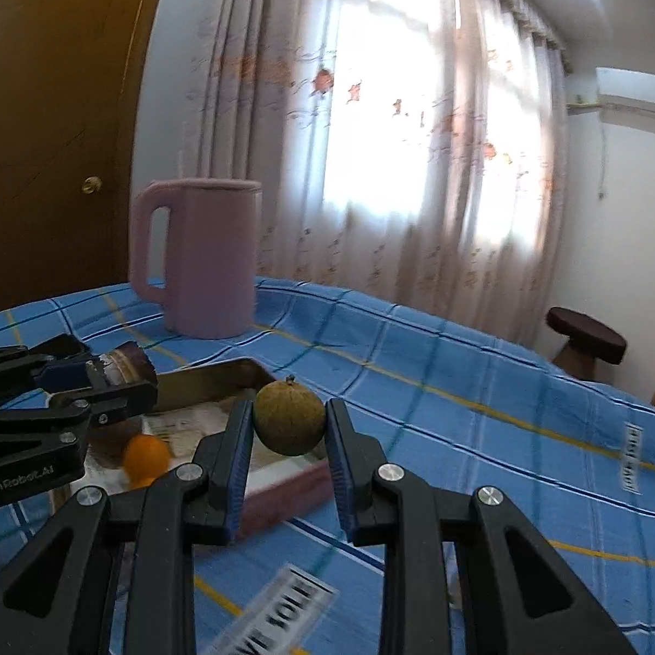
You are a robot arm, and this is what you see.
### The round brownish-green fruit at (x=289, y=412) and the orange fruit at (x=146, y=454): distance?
about 15.4 cm

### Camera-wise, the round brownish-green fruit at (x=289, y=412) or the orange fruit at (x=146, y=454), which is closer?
the round brownish-green fruit

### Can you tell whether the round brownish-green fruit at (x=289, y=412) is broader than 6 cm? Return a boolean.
false

